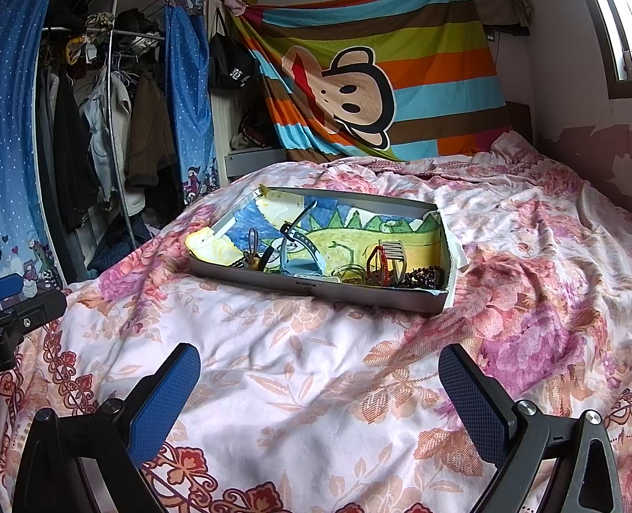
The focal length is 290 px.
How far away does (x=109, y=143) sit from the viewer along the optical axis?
0.865 m

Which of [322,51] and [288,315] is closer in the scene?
[288,315]

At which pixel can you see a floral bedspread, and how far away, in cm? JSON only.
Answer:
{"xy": [361, 369], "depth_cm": 25.3}

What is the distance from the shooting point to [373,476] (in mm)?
135

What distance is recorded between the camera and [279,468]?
5.21 inches

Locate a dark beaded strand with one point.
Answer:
[421, 275]

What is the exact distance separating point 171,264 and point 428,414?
1.358 ft

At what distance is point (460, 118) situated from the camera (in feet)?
4.603

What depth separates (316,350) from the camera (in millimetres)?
267

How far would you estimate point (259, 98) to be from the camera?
1.461m

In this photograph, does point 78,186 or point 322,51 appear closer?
point 78,186

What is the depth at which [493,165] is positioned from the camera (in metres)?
1.215

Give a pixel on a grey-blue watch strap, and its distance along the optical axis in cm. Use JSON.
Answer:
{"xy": [303, 240], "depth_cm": 34.6}

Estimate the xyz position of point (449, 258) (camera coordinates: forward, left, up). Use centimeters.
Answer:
(34.2, -17.4, -0.1)

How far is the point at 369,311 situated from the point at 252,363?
0.147 meters

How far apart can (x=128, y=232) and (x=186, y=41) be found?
945 millimetres

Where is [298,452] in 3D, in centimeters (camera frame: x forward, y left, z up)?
(14.2, 1.1, -11.8)

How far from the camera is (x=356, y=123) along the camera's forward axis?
59.74 inches

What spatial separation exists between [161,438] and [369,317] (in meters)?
0.273

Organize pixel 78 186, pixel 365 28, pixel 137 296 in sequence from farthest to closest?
pixel 365 28
pixel 78 186
pixel 137 296

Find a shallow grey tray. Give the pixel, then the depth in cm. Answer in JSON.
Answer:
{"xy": [315, 287], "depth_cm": 33.1}
